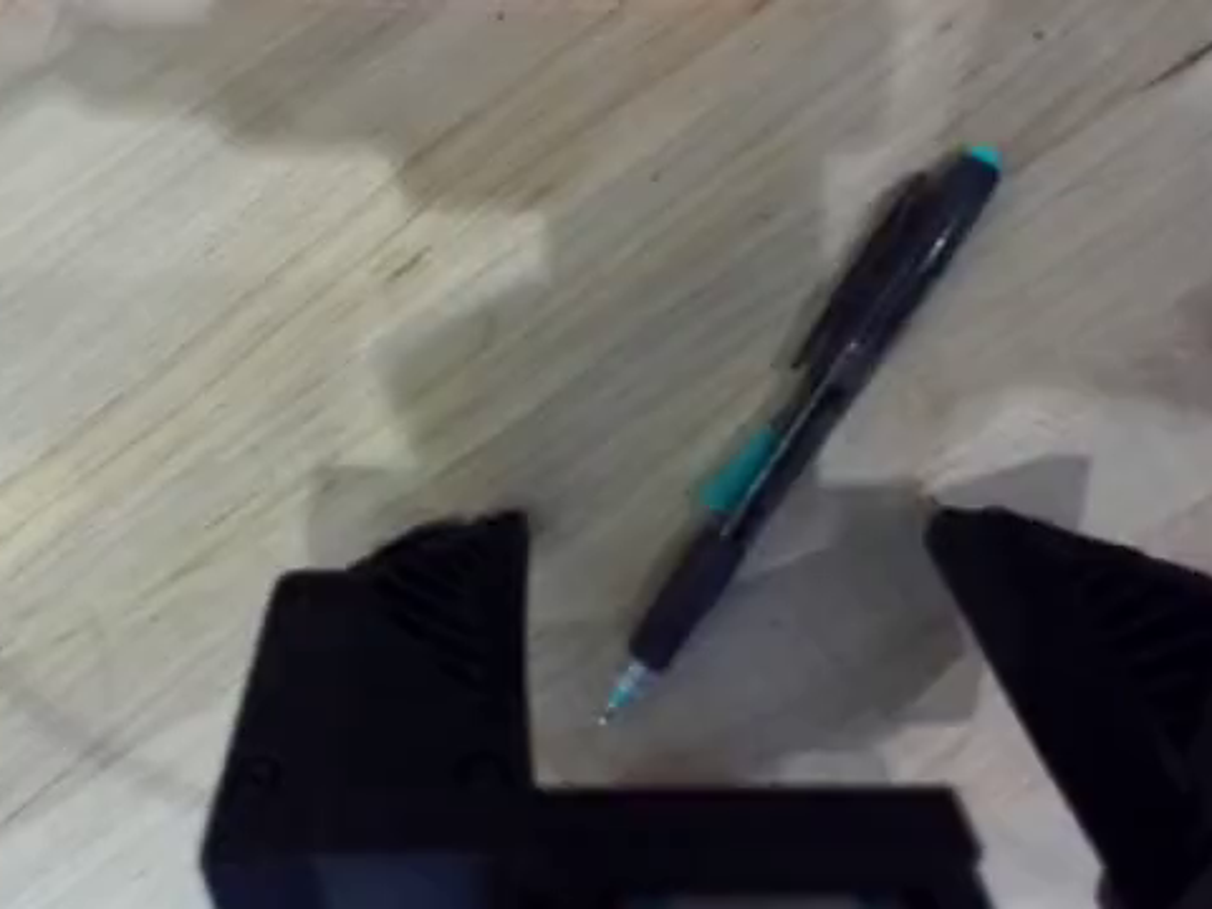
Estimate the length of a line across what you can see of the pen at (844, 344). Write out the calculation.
Physical size ≈ 14.3 cm
Edge pixels: (606, 702), (976, 147)
Size in pixels = √((976 - 606)² + (702 - 147)²) = 667 px
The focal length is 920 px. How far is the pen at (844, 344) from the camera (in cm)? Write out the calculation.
Distance = focal length × physical size / size in pixels = 920 × 14.3 / 667 = 19.7 cm
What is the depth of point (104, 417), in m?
0.197
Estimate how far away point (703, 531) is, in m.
0.205
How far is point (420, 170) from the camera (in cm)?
18.8
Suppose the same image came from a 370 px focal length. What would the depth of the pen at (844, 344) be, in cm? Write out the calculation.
Distance = focal length × physical size / size in pixels = 370 × 14.3 / 667 = 7.9 cm
